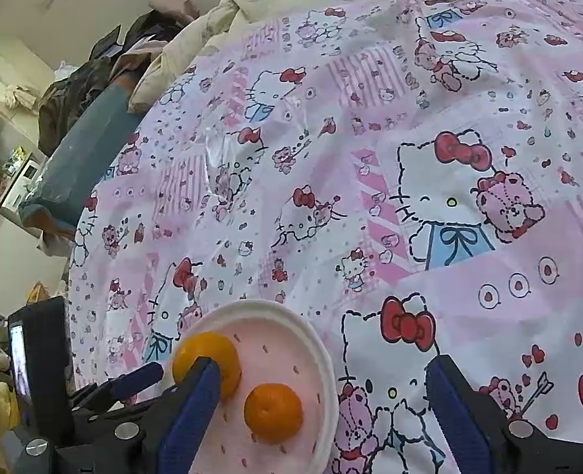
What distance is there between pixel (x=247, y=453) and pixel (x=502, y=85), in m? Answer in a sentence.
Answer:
Measured in 3D, the distance from pixel (x=247, y=453) to pixel (x=502, y=85) is 0.405 m.
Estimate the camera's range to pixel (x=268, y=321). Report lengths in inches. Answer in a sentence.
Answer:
The distance from the camera to pixel (x=268, y=321) is 11.4 in.
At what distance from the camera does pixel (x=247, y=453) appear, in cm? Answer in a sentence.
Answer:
Pixel (x=247, y=453) appears at a camera distance of 24.5 cm.
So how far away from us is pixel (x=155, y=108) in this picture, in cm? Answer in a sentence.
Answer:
Relative to the camera, pixel (x=155, y=108) sits at a depth of 61.1 cm.
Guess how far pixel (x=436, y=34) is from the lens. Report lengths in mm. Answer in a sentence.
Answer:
From where the picture was taken, pixel (x=436, y=34) is about 357 mm away.
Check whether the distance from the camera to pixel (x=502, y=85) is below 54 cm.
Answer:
yes
